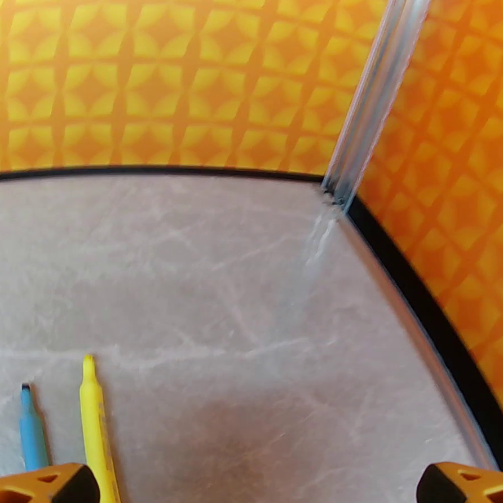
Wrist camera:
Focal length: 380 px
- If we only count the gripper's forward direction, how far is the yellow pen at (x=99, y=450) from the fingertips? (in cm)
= 6.5
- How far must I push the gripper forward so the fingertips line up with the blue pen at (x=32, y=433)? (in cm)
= 6.4
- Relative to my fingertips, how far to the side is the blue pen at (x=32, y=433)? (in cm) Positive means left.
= 12.6
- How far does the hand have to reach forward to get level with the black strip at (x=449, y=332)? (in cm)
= 23.7
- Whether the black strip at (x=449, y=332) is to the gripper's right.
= yep
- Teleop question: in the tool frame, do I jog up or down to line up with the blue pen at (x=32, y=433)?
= down
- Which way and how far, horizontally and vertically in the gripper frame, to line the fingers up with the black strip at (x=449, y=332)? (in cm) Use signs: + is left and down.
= (-20.7, 11.4)
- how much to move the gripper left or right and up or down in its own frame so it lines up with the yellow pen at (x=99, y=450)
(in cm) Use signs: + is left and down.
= (8.4, 7.6)
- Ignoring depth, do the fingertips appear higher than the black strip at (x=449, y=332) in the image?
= nope
